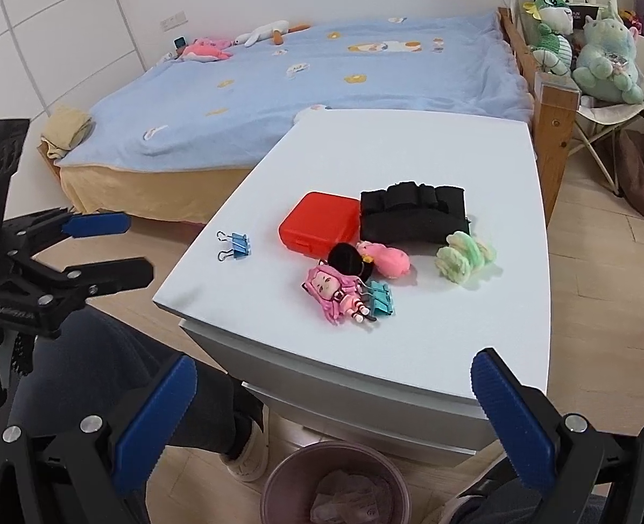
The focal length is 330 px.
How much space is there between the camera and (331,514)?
1.508ft

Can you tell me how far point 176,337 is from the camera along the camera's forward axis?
897 millimetres

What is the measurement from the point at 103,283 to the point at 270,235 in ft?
0.625

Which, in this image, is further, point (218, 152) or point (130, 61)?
point (130, 61)

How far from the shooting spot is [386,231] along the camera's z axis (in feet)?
0.861

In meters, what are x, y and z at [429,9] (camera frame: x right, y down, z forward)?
(0.475, -1.138, 1.112)

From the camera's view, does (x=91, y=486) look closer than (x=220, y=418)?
Yes

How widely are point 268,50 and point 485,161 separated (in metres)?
1.377

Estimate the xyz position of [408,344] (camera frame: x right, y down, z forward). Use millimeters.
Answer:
(59, 57, 218)

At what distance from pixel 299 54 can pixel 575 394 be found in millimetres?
1423

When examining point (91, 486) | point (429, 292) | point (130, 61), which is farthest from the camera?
point (130, 61)

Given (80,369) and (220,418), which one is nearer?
(80,369)

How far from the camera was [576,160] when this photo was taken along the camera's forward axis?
99.1 cm

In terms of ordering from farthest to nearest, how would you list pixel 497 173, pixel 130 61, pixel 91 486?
pixel 130 61 → pixel 497 173 → pixel 91 486

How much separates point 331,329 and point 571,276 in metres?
0.819

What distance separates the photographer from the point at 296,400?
0.396 m

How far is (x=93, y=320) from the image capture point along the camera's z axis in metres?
0.298

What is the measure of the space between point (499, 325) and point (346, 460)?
406 millimetres

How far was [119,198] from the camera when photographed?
1069 millimetres

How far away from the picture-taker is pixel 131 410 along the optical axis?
0.233ft

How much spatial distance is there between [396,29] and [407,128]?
108.5cm

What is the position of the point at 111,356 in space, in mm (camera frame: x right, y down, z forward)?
(-224, 99, 289)

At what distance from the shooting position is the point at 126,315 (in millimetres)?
1002
